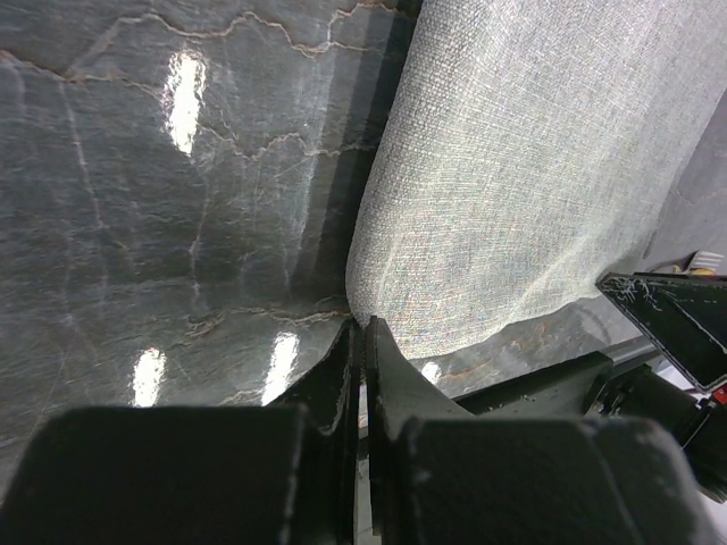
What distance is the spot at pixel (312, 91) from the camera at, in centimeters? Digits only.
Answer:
11.1
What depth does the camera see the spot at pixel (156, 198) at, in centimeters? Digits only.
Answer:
10.0
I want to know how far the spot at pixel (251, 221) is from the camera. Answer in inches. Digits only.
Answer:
4.7
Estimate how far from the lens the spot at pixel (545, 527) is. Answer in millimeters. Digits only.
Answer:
29
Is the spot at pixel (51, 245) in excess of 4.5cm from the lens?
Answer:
Yep.
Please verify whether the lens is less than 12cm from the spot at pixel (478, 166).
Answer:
Nope.
